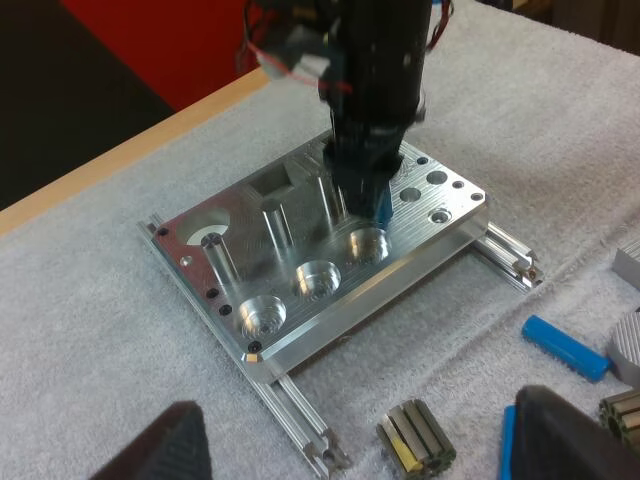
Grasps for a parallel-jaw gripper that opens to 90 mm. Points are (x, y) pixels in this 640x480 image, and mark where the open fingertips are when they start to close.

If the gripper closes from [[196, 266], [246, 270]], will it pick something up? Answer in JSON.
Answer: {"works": true}

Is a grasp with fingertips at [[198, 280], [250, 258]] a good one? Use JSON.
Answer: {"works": true}

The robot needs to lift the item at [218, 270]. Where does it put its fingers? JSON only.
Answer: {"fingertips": [[200, 276], [245, 255]]}

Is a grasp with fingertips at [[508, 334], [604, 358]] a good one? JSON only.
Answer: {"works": false, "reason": "finger_hits_object"}

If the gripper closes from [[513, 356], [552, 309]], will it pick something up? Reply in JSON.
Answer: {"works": true}

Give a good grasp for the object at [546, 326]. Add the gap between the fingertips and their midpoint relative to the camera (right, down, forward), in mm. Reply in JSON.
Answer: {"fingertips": [[546, 368], [578, 334]], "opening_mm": 39, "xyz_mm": [168, 73, 447]}

